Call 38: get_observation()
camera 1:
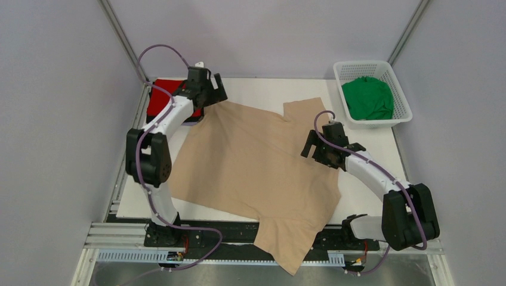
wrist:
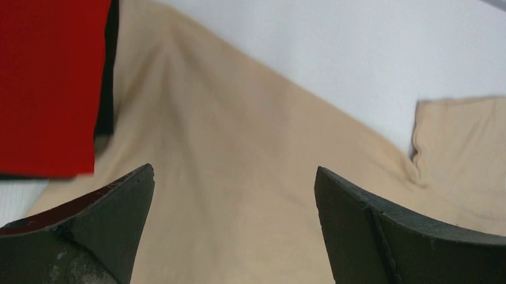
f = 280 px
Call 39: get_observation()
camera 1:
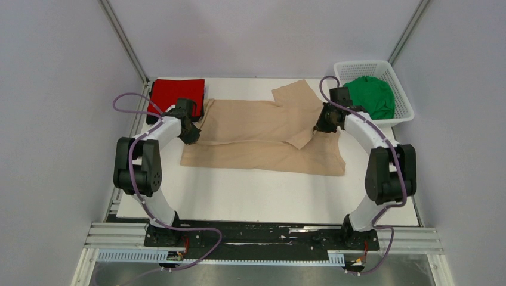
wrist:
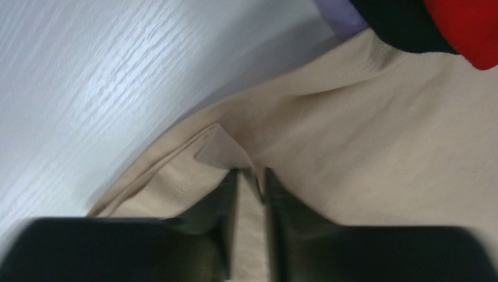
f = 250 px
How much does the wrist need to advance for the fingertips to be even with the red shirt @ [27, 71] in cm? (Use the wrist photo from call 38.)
Roughly 5.7 centimetres.
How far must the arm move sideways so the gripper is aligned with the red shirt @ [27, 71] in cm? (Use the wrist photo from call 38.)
That's 12.6 centimetres left.
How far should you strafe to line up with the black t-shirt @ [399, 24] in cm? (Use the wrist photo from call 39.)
Roughly 6.0 centimetres right for the black t-shirt @ [399, 24].
